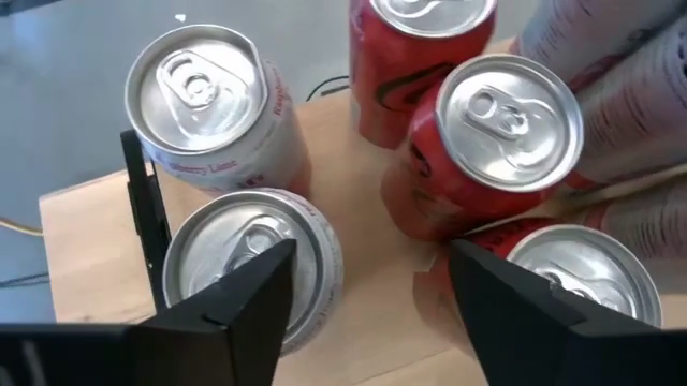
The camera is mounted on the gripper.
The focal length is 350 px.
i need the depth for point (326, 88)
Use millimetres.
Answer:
About 1362 mm from the camera.
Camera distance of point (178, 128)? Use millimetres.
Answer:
129 mm from the camera.
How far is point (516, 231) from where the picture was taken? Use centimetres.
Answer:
About 12.6 cm.
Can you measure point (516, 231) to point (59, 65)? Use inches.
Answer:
Just about 72.1 in.
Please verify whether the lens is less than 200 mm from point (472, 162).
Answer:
Yep
